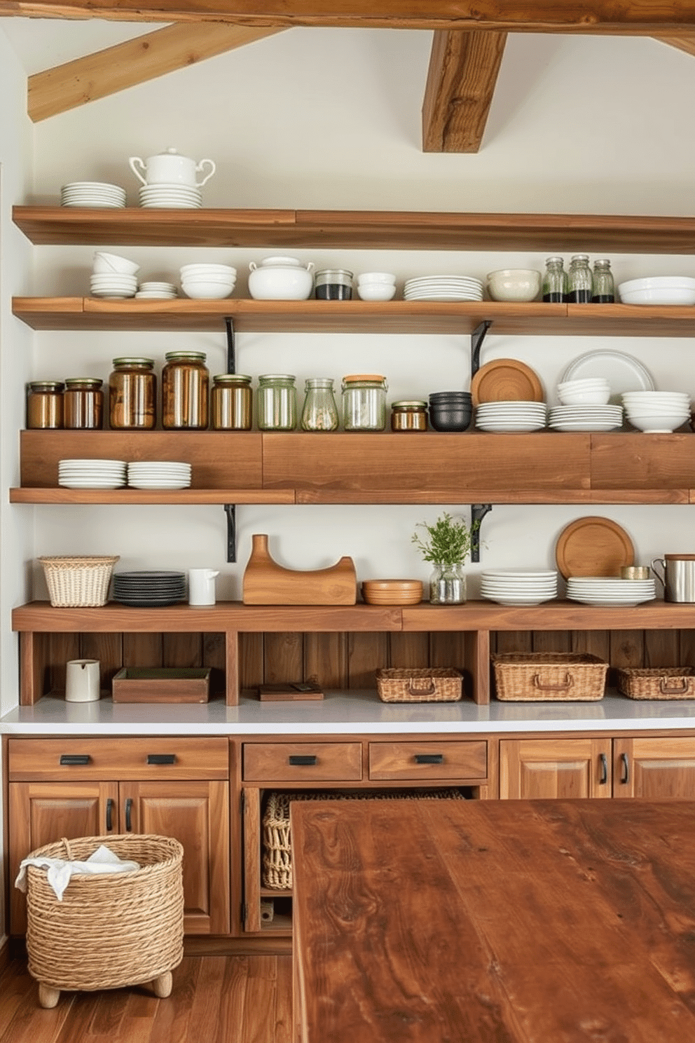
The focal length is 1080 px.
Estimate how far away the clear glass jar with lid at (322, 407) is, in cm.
371.3
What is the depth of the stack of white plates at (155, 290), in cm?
361.9
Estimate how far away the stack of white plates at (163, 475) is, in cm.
356.8
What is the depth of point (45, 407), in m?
3.676
